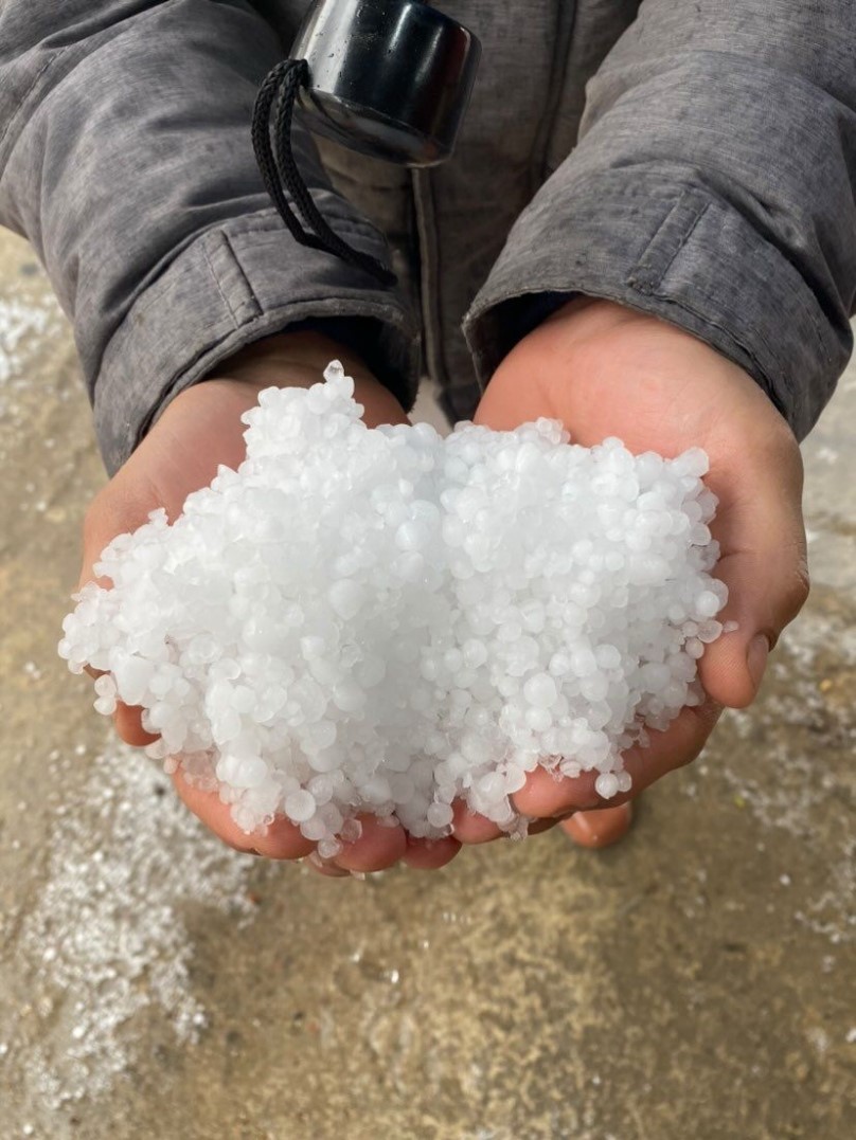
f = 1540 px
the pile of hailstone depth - 0.37 meters.
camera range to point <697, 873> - 0.54 meters.
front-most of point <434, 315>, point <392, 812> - Point <392, 812>.
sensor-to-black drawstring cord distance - 0.37 meters.
